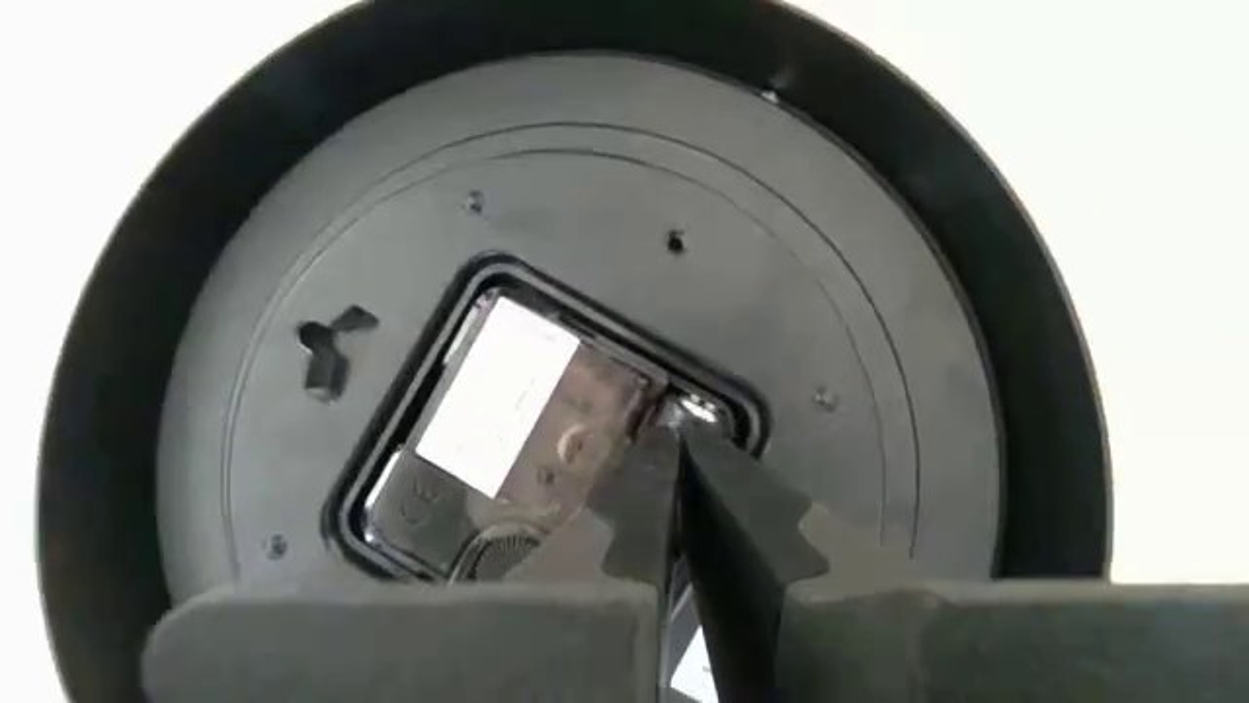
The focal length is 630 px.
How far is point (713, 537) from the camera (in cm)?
8.2
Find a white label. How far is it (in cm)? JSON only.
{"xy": [522, 350], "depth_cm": 12.6}
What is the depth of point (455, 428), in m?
0.124
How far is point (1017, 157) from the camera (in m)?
0.145
